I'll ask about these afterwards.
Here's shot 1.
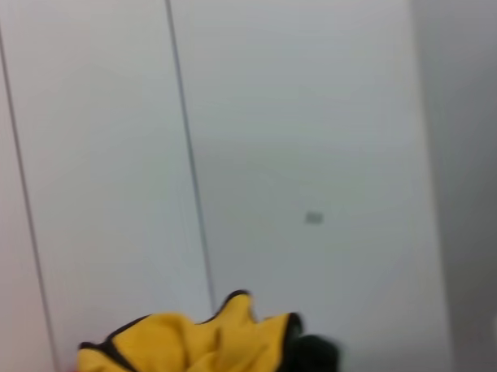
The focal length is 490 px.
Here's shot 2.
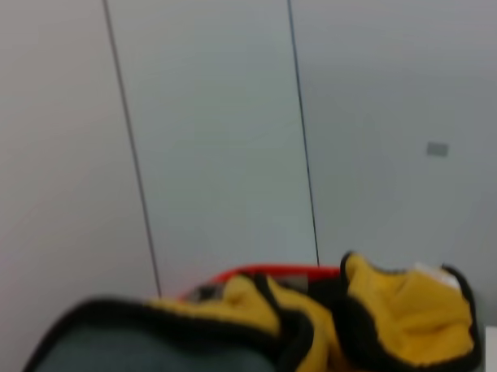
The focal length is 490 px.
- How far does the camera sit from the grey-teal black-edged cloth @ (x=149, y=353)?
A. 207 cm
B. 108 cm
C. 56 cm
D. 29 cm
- D.
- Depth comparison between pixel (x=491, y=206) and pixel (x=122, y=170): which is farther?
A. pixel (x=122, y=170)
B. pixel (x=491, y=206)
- B.
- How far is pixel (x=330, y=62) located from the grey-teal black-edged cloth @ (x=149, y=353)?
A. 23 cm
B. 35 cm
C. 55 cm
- C.
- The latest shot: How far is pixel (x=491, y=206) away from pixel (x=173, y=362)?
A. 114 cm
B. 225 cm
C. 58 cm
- C.
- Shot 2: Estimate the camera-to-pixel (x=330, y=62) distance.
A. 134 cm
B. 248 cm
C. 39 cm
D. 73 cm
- D.
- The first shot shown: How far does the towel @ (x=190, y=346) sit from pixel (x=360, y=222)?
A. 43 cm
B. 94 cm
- A.
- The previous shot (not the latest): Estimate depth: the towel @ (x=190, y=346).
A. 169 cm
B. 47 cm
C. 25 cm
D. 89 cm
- B.
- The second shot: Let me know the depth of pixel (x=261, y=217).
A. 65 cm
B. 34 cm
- A.
